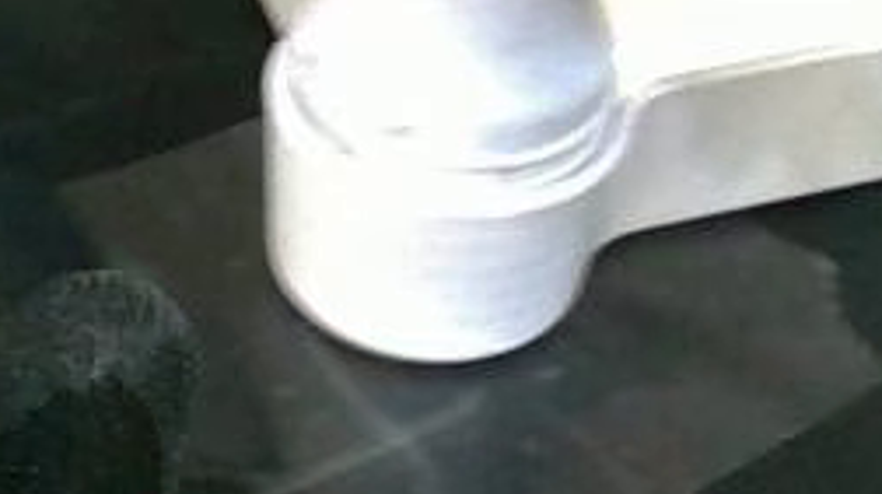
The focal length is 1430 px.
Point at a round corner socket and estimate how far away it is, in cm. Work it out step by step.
Location: (414, 261)
Endpoints: (269, 195), (601, 246)
Apparent size = √((601 - 269)² + (246 - 195)²) = 336 px
Real size ≈ 5.2 cm
Distance = focal length · real size / apparent size = 1430 · 5.2 / 336 = 22.1 cm
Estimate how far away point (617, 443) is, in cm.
21.6
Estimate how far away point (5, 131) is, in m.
0.246
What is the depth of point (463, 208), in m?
0.198
